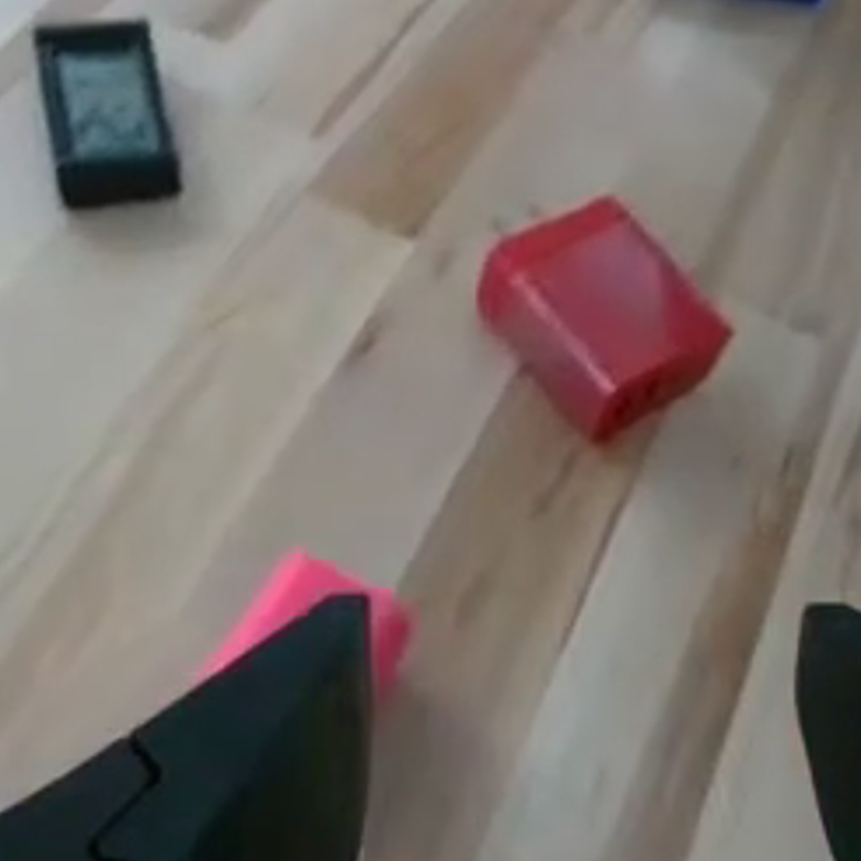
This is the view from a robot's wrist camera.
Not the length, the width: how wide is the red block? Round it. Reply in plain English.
The real-world width of the red block is close to 0.06 m.
